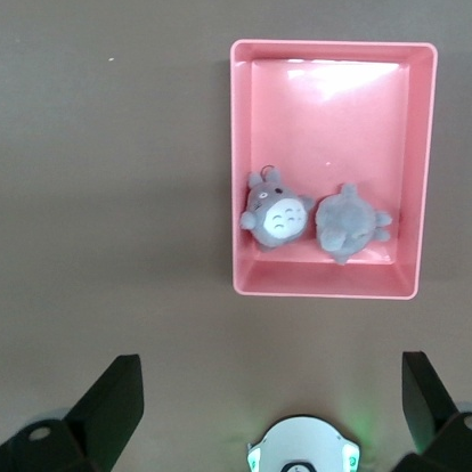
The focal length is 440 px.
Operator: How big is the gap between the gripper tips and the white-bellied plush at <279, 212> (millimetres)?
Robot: Around 428 mm.
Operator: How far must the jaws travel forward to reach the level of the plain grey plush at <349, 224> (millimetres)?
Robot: Around 426 mm.
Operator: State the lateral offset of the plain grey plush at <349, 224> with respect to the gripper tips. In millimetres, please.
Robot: Right by 79 mm.
